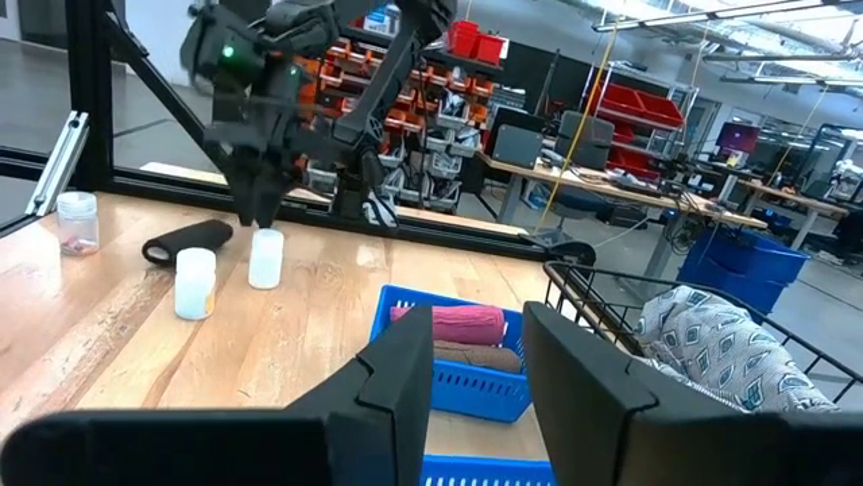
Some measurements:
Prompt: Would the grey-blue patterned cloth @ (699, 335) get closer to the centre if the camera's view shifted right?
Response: yes

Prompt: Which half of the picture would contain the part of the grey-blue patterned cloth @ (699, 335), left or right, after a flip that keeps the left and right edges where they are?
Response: right

